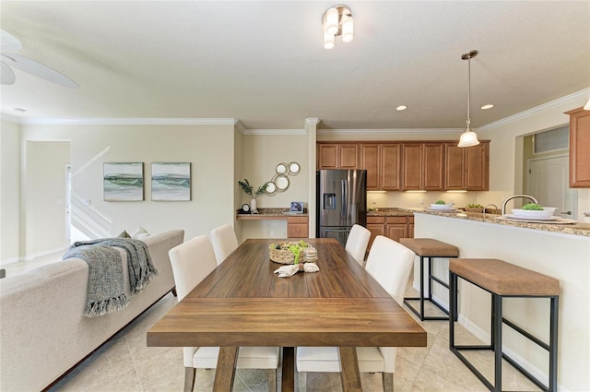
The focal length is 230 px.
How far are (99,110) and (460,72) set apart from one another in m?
5.11

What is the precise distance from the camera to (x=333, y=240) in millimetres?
2430

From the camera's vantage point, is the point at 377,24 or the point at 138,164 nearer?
the point at 377,24

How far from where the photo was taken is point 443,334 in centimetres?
208

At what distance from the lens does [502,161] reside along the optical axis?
168 inches

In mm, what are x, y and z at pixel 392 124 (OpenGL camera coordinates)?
(1869, 1364, -4461)

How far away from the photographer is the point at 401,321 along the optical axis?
874 mm

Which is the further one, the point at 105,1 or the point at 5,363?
the point at 105,1

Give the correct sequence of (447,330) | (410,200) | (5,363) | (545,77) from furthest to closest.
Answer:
(410,200) > (545,77) > (447,330) > (5,363)

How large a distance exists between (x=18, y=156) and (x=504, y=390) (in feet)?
23.4

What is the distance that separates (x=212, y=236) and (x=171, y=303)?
139 centimetres

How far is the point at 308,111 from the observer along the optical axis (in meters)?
3.73

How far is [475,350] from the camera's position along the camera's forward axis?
1.86 metres

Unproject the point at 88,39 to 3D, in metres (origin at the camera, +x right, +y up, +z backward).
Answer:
(-1.79, 1.36, -2.01)

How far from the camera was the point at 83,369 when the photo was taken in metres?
1.66

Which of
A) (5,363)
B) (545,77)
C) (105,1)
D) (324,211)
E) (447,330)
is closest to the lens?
(5,363)

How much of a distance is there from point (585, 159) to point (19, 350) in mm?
4758

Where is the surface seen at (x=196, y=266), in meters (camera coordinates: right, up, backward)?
(-0.60, -0.43, -1.42)

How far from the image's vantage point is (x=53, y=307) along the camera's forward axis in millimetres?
1306

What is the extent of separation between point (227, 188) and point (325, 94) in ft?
7.82

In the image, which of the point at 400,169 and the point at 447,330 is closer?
the point at 447,330

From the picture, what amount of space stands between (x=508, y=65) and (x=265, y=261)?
308 cm

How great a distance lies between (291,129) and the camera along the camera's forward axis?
4852 millimetres
